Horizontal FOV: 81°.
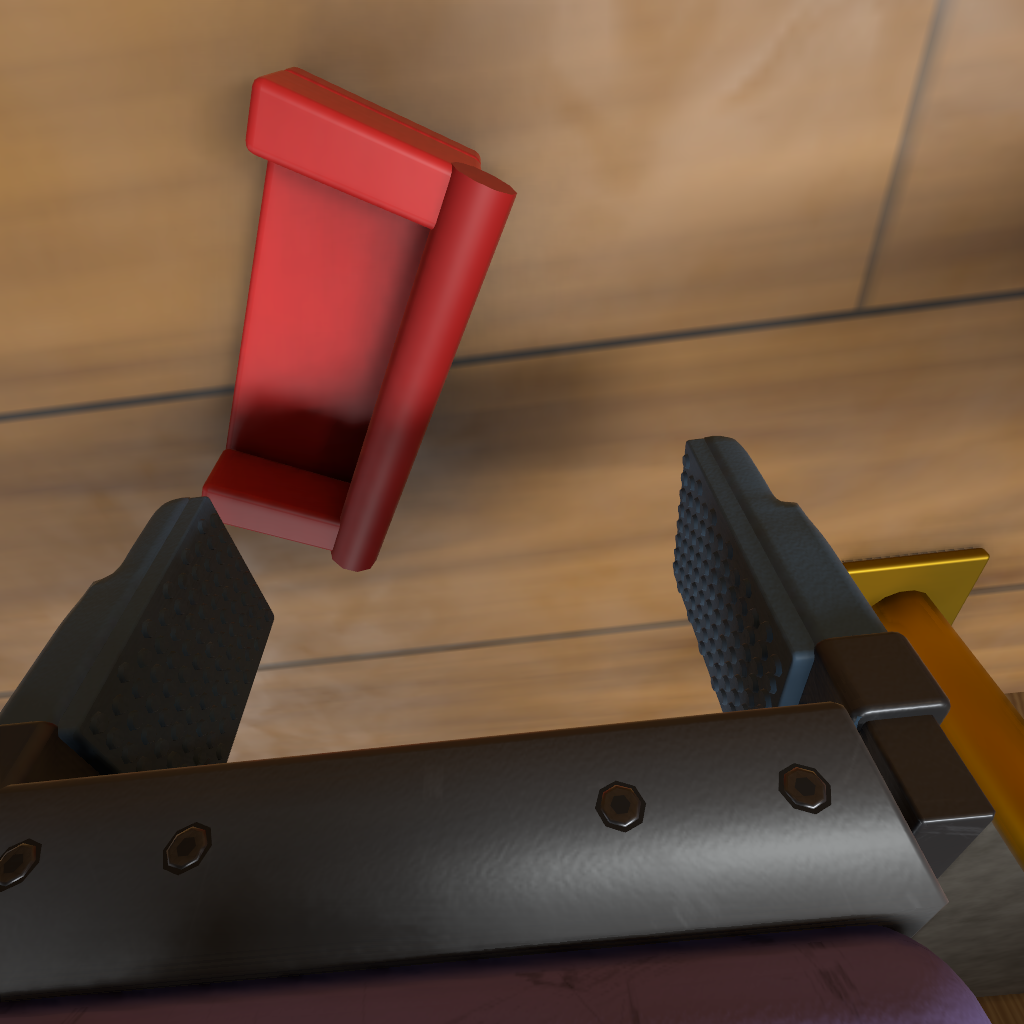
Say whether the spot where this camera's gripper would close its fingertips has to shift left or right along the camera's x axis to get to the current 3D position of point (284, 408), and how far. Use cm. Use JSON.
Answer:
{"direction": "left", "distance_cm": 5.3}

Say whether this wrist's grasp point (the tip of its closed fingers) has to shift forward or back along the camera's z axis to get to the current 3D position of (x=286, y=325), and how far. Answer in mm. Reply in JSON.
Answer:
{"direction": "forward", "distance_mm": 24}

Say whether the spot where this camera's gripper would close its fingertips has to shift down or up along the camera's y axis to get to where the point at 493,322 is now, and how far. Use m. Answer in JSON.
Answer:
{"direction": "up", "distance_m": 0.058}

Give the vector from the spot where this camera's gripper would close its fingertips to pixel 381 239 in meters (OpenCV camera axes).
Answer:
(-0.019, -0.070, 0.012)

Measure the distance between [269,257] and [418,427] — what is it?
0.053 m

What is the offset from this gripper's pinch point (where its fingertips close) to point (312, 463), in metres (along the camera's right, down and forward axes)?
(-0.049, -0.020, 0.051)

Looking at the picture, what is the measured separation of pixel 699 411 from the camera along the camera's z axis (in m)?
0.188

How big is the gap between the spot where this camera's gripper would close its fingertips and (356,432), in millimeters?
63

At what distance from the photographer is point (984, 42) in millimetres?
132

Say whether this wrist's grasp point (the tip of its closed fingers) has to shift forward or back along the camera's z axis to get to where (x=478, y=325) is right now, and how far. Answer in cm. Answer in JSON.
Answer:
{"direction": "forward", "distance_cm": 3.6}

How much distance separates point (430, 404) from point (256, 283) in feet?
0.172

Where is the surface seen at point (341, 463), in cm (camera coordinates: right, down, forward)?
(-5.2, -1.5, 18.2)

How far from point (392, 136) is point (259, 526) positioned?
107mm

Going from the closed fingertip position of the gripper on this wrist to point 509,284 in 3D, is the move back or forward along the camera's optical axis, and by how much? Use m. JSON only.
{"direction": "forward", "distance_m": 0.030}

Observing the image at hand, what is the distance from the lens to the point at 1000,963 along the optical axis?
3.794 metres

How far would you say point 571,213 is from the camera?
0.492ft

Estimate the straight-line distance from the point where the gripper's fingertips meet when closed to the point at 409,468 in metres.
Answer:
0.037

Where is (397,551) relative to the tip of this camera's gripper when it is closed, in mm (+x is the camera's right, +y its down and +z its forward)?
(-31, 9, 90)

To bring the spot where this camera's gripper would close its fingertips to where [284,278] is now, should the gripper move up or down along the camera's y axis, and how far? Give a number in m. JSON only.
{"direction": "up", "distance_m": 0.063}

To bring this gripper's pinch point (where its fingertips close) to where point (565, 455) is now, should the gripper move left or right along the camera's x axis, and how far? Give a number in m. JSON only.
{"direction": "right", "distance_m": 0.029}
